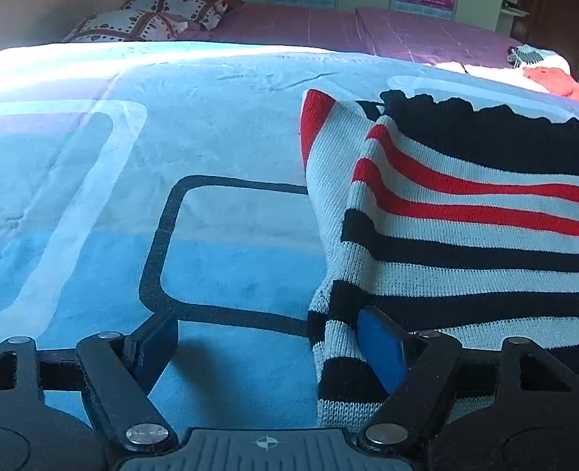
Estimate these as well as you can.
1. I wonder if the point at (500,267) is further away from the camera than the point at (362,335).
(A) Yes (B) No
(A)
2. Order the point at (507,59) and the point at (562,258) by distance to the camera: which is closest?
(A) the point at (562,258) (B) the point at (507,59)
(A)
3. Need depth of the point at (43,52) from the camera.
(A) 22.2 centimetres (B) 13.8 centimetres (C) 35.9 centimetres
(C)
